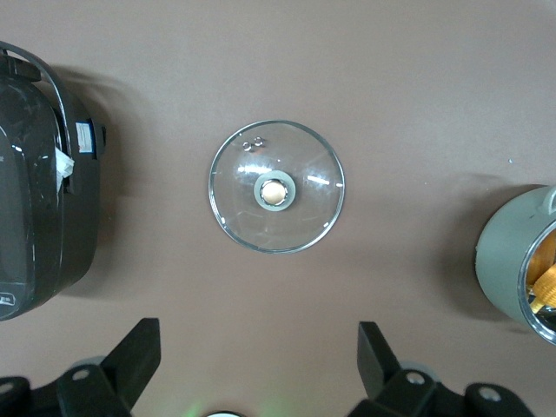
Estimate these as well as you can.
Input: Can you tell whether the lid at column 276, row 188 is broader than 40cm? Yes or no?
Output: no
